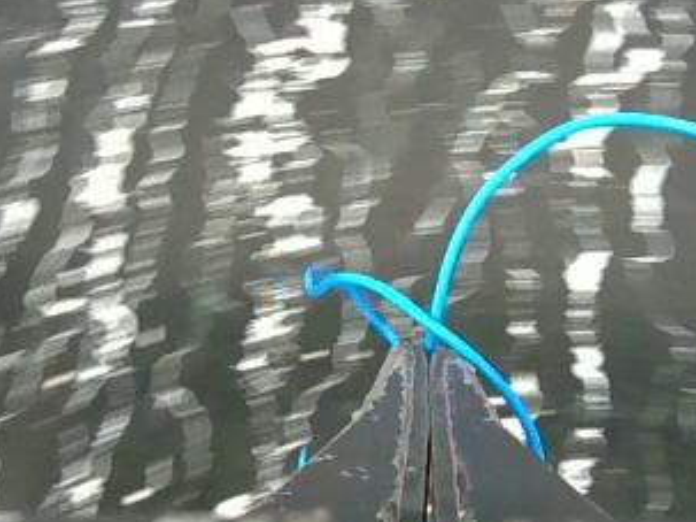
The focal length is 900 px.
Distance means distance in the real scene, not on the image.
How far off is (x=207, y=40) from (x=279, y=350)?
24.4 centimetres

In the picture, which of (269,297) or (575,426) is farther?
(269,297)

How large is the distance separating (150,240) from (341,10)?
0.696 ft

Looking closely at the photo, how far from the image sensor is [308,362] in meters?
0.534

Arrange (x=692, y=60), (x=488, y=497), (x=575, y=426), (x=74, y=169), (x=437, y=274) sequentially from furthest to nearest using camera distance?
(x=74, y=169), (x=692, y=60), (x=437, y=274), (x=575, y=426), (x=488, y=497)

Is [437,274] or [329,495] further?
[437,274]

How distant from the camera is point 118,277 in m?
0.579

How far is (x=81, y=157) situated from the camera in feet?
2.042

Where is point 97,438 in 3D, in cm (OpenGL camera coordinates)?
(-14.3, -10.2, -53.6)

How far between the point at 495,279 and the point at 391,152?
0.112 meters

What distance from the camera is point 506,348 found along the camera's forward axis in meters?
0.517

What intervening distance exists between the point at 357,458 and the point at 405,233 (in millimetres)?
465

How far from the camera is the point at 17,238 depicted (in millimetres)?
603

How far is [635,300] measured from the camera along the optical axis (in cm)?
51.7

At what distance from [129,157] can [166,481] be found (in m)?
0.221

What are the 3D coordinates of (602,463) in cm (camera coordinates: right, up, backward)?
(13.9, -11.1, -48.2)

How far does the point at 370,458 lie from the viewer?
0.324 ft

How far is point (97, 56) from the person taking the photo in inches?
25.92

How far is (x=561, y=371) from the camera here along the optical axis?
0.507 m

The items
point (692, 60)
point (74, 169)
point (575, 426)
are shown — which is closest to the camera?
point (575, 426)

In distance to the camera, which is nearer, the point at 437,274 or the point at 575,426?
the point at 575,426

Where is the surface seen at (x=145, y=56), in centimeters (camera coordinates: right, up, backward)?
(-14.2, 14.5, -65.2)

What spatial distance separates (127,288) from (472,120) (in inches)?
9.60
